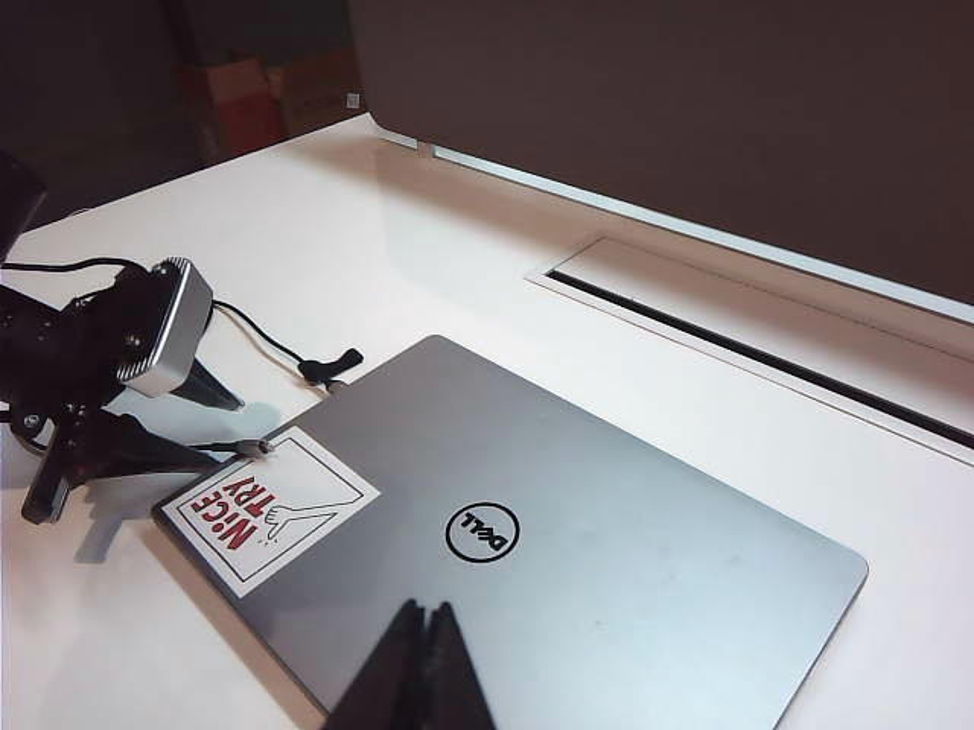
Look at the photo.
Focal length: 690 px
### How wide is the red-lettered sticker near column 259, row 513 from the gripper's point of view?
8.9 centimetres.

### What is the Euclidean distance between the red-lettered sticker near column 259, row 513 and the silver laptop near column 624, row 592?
20.5 centimetres.

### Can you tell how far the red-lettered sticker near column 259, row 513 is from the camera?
39.2 centimetres.

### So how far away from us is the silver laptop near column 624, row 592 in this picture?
33.8 centimetres.

